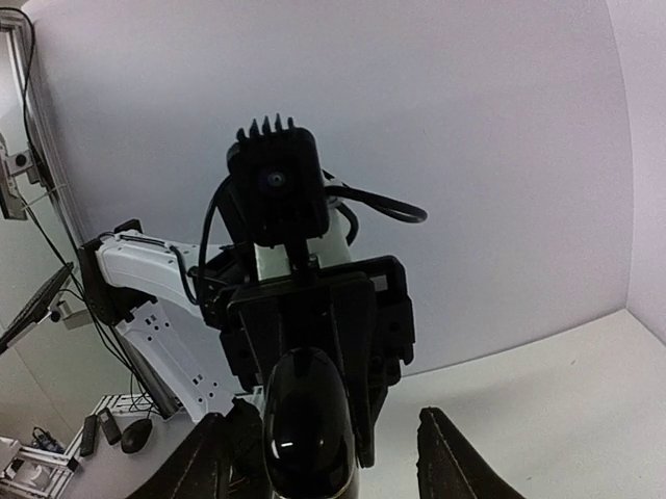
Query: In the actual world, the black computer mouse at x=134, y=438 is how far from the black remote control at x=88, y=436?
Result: 182 millimeters
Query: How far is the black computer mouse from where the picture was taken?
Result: 621 millimeters
